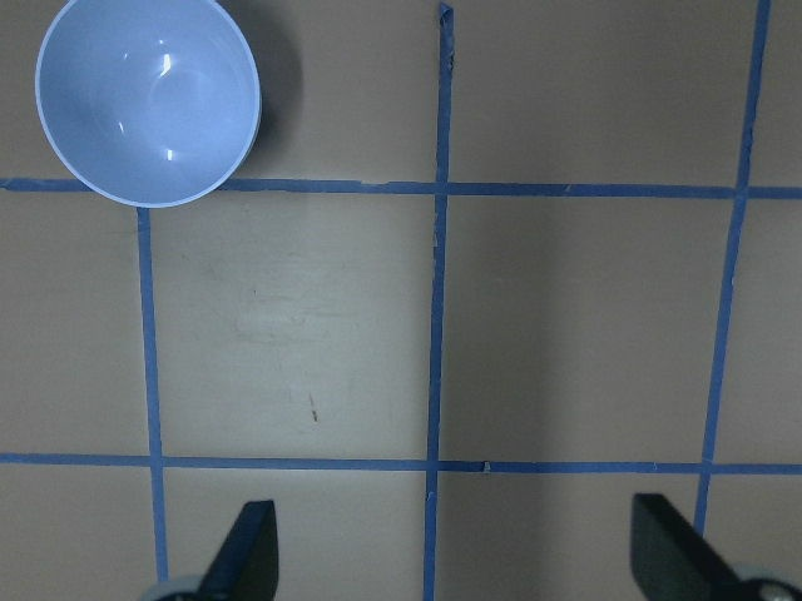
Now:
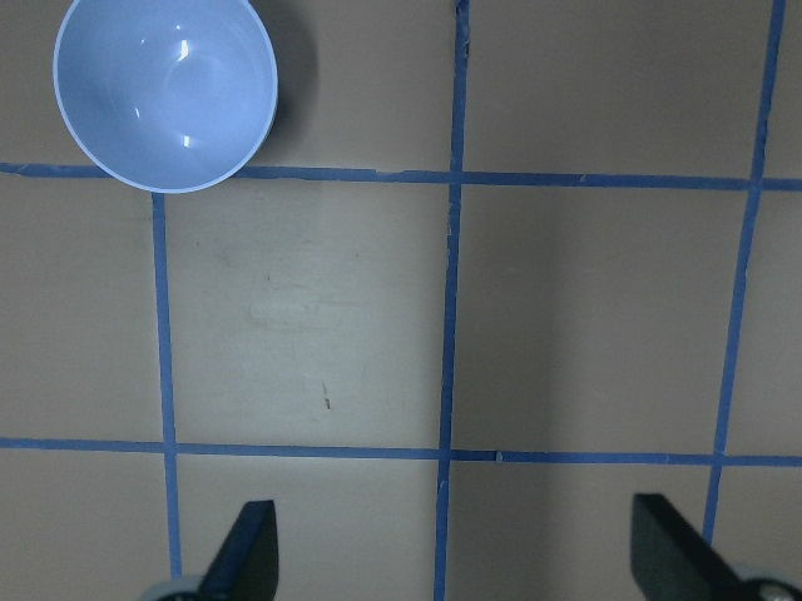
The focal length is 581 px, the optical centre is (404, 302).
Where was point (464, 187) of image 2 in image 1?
[450, 197]
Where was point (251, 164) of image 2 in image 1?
[236, 177]
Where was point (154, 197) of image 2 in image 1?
[139, 210]
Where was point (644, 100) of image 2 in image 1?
[629, 110]
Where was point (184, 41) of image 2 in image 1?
[167, 55]
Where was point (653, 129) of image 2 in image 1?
[638, 139]
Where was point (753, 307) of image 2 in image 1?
[740, 315]
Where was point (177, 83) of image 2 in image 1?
[160, 96]
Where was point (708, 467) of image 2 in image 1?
[697, 476]
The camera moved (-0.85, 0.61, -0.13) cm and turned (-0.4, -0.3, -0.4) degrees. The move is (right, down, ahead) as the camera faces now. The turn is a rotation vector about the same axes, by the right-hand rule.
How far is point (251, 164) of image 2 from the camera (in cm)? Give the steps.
In image 1: (236, 177)
Lens distortion: small
Without the rotation = (236, 177) rotated by (0.4, 0.3, 0.4) degrees = (240, 172)
Disparity in x = 240 - 251 = -11 px
Pixels from centre = 240 - 404 = -164 px
Depth = (focal length · move right - pixels from centre · move ahead) / disparity = (581 · (-0.85) - (-164) · (-0.13)) / (-11) = (-493.85 - 21.32) / (-11) = -515.17 / (-11) = 46.8 cm
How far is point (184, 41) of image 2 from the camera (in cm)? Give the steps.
In image 1: (167, 55)
Lens distortion: small
Without the rotation = (167, 55) rotated by (0.4, 0.3, 0.4) degrees = (172, 49)
Disparity in x = 172 - 184 = -12 px
Pixels from centre = 172 - 404 = -232 px
Depth = (focal length · move right - pixels from centre · move ahead) / disparity = (581 · (-0.85) - (-232) · (-0.13)) / (-12) = (-493.85 - 30.16) / (-12) = -524.01 / (-12) = 43.7 cm
